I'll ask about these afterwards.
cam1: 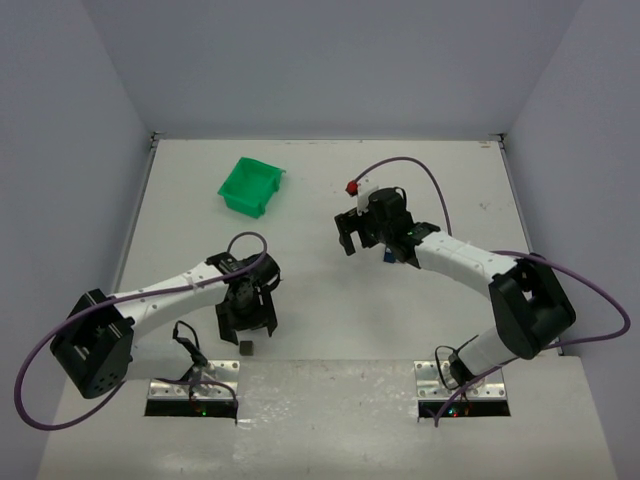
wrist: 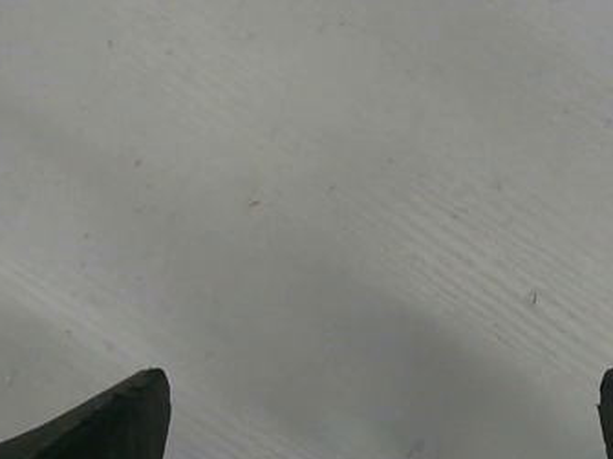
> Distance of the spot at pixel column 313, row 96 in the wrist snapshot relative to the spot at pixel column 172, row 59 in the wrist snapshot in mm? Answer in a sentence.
The spot at pixel column 172, row 59 in the wrist snapshot and the spot at pixel column 313, row 96 in the wrist snapshot sit about 52 mm from each other.
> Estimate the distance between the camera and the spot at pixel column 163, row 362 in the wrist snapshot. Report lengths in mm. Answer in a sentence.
The spot at pixel column 163, row 362 in the wrist snapshot lies at roughly 253 mm from the camera.
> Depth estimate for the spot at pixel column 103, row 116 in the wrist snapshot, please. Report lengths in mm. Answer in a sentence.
The spot at pixel column 103, row 116 in the wrist snapshot appears at a camera distance of 267 mm.
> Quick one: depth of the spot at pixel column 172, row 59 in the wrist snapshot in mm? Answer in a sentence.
Looking through the camera, the spot at pixel column 172, row 59 in the wrist snapshot is about 265 mm away.
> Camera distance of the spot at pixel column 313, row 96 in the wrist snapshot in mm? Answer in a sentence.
Along the camera's viewing axis, the spot at pixel column 313, row 96 in the wrist snapshot is 255 mm out.
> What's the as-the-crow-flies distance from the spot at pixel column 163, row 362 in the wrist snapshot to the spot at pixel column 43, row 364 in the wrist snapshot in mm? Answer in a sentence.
The vector from the spot at pixel column 163, row 362 in the wrist snapshot to the spot at pixel column 43, row 364 in the wrist snapshot has a length of 43 mm.
